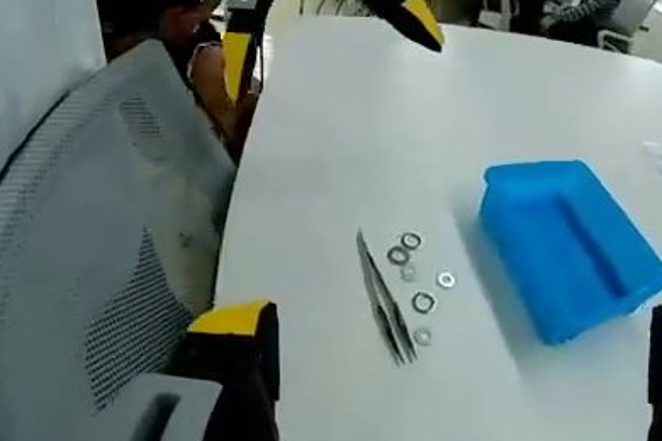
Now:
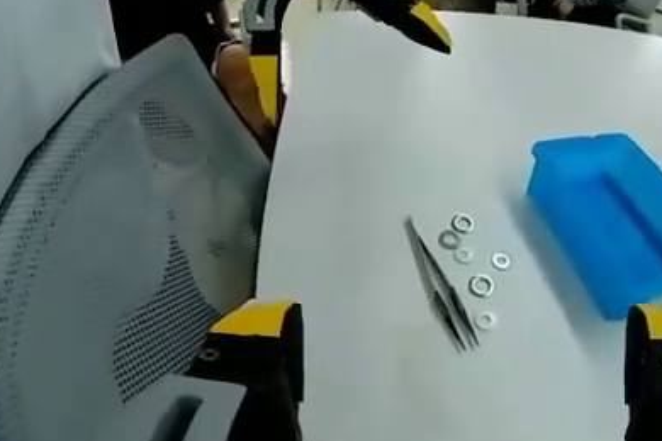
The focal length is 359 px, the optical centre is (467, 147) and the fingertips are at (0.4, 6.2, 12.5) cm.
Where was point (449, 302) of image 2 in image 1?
[391, 316]
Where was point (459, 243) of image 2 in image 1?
[407, 259]
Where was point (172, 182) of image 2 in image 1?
[146, 177]
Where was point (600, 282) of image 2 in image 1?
[542, 306]
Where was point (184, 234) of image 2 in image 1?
[154, 232]
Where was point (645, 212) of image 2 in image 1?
[597, 239]
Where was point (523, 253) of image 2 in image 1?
[468, 273]
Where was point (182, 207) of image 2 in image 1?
[154, 204]
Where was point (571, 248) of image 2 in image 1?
[515, 271]
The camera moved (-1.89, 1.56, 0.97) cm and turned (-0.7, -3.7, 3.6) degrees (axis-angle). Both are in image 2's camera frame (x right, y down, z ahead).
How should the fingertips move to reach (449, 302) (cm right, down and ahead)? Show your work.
In image 1: (391, 316)
Lens distortion: too large to triangulate
Estimated depth ≈ 23.9 cm
Right of the camera ≈ -1.3 cm
Down from the camera ≈ 11.1 cm
Offset = (right, down, depth) - fingertips = (-1.3, 11.1, 23.9) - (0.4, 6.2, 12.5) = (-1.7, 4.9, 11.4) cm
Between the fingers? no
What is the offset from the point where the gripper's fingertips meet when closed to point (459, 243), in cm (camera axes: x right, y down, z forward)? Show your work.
In image 1: (407, 259)
Lens distortion: too large to triangulate
Estimated depth ≈ 28.3 cm
Right of the camera ≈ -0.7 cm
Down from the camera ≈ 7.8 cm
Offset = (right, down, depth) - fingertips = (-0.7, 7.8, 28.3) - (0.4, 6.2, 12.5) = (-1.1, 1.6, 15.8) cm
Between the fingers? no
